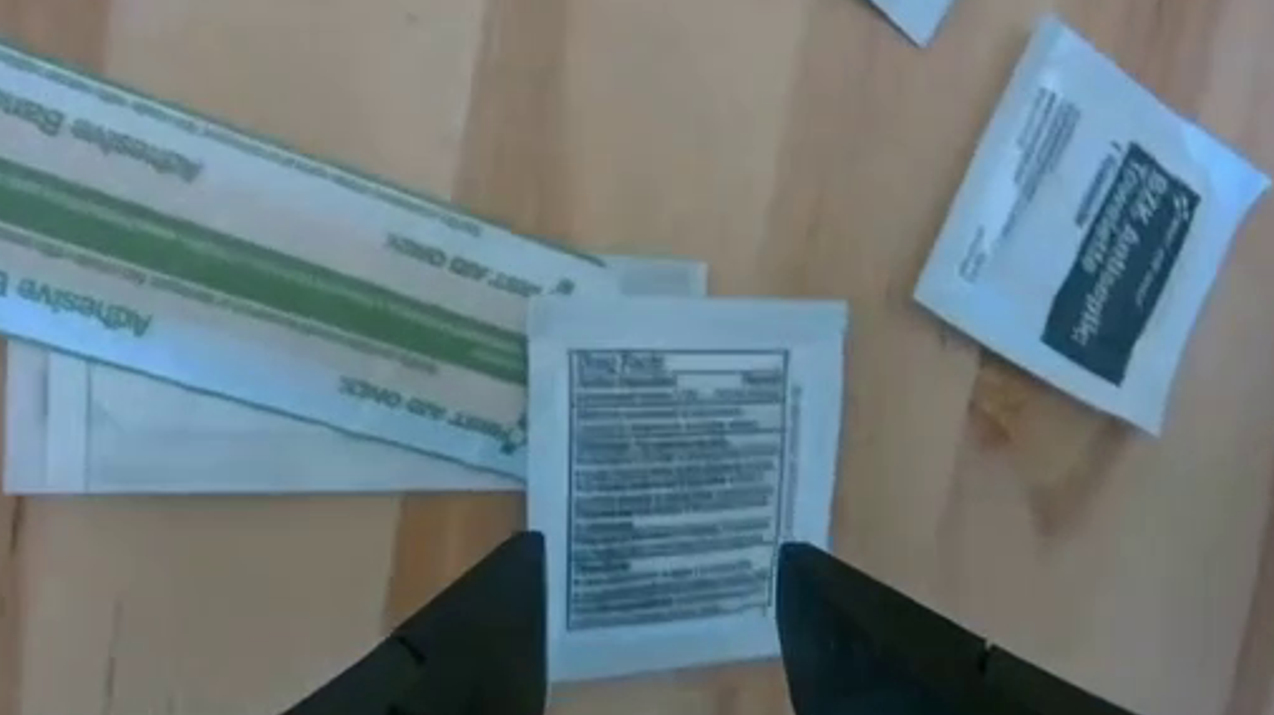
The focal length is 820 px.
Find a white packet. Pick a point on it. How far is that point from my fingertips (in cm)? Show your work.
Where the fingertips would meet: pixel (674, 575), depth: about 11.0 cm
White packet: pixel (1109, 197), depth: about 13.7 cm
Forward = object depth - fingertip depth = 13.7 - 11.0 = 2.7 cm
Right of the fingertips: about 7.6 cm
Down from the fingertips: about -5.9 cm
Straight-line distance = sqrt(forward^2 + right^2 + down^2) = sqrt(2.7^2 + 7.6^2 + (-5.9)^2) = 10.0 cm
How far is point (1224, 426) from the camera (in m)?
0.152
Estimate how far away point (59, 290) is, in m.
0.098
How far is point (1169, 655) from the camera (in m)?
0.157
